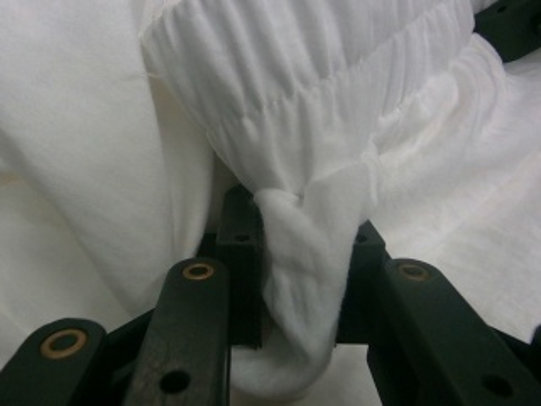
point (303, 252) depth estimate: 3 inches
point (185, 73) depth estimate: 3 inches
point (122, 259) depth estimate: 4 inches
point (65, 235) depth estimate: 5 inches
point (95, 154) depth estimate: 4 inches
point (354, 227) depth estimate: 3 inches
